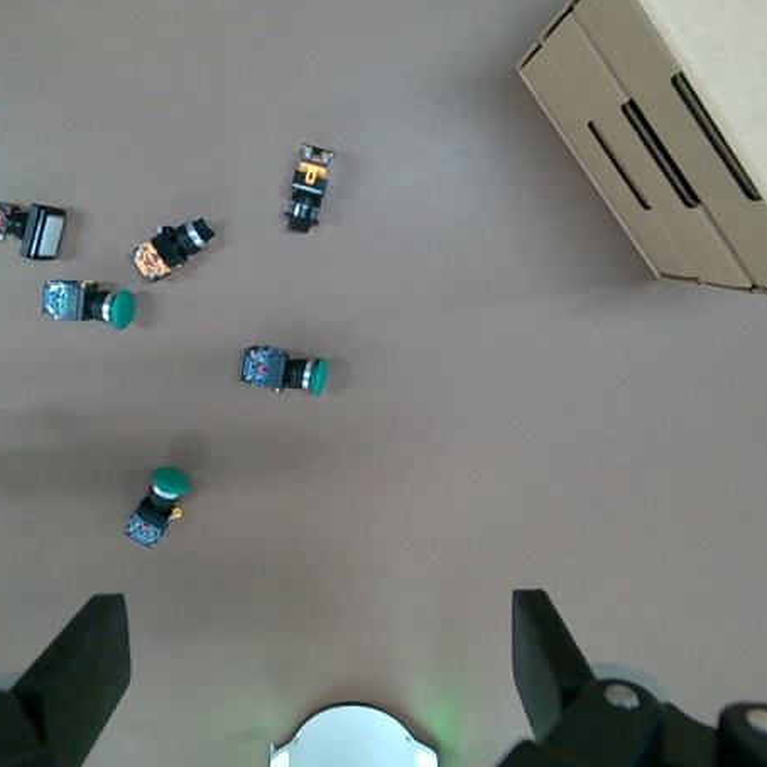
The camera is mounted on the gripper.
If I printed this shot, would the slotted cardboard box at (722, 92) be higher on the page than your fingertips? yes
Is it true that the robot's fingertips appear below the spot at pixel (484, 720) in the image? no
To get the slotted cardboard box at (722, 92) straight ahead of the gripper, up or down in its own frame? up
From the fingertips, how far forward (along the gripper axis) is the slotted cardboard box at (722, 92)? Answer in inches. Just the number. 8.6
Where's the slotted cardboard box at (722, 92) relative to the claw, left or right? right
